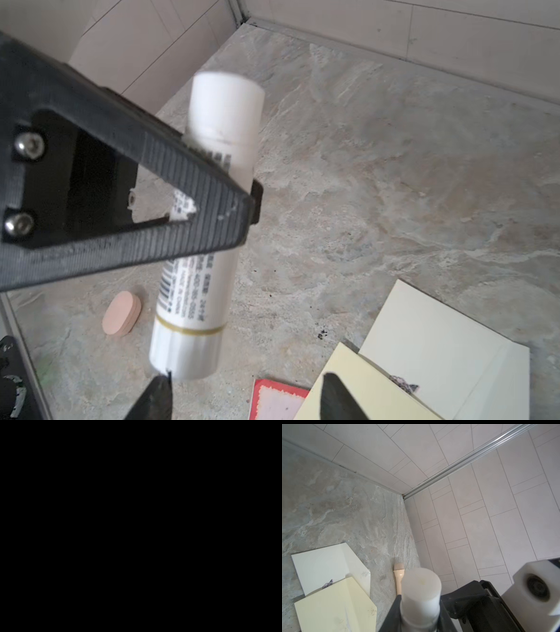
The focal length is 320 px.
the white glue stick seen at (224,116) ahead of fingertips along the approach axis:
0.038 m
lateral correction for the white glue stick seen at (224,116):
Left 0.003 m
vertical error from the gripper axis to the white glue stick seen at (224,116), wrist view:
Up 0.068 m
